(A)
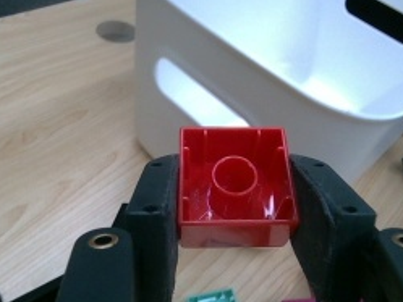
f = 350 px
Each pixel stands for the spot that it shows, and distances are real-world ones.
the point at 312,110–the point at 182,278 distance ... 149 mm
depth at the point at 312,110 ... 154 mm
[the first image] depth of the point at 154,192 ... 82 mm
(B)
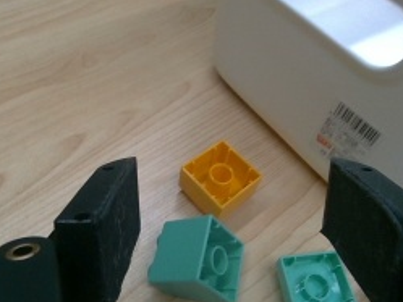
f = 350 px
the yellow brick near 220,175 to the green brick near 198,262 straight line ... 57 mm
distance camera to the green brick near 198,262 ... 147 mm
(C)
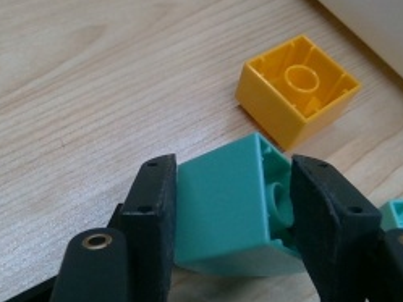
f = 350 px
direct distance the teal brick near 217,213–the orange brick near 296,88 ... 72 mm
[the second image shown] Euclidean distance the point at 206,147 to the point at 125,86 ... 74 mm
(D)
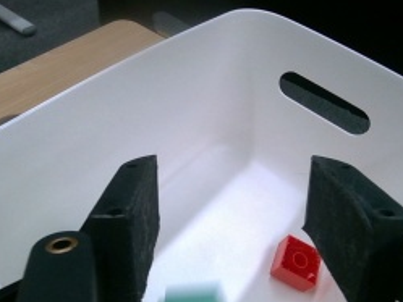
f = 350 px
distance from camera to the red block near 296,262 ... 273 mm
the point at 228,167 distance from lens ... 354 mm
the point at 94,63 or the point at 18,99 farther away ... The point at 94,63
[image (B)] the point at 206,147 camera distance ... 222 mm
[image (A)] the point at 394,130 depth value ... 180 mm
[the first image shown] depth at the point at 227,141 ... 115 mm
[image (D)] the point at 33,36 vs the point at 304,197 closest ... The point at 304,197
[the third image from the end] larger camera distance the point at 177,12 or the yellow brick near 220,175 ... The point at 177,12
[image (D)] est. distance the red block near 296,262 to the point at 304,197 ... 86 mm
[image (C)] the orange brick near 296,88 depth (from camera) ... 134 mm
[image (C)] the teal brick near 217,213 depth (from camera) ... 82 mm
